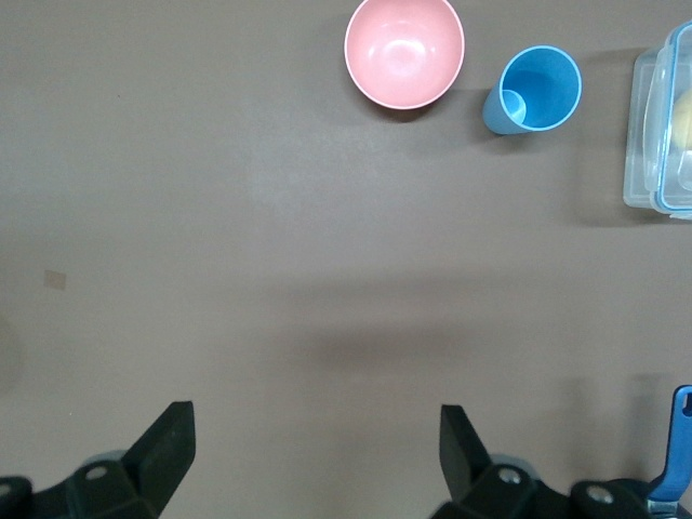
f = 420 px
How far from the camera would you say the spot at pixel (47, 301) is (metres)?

Approx. 0.571 metres

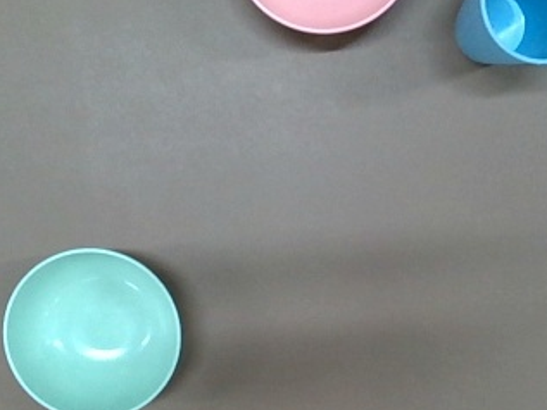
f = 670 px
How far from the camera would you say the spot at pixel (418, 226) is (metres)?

Approx. 0.550 metres

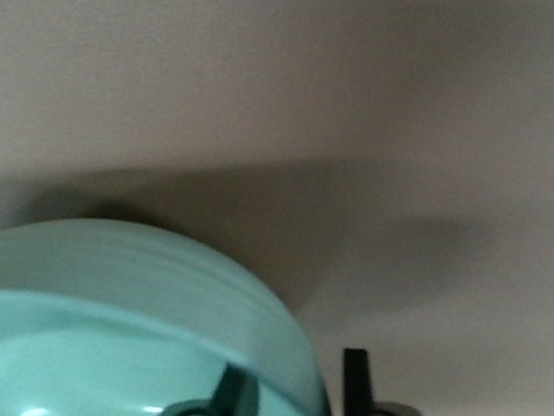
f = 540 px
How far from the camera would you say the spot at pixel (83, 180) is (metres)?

Approx. 0.162 metres

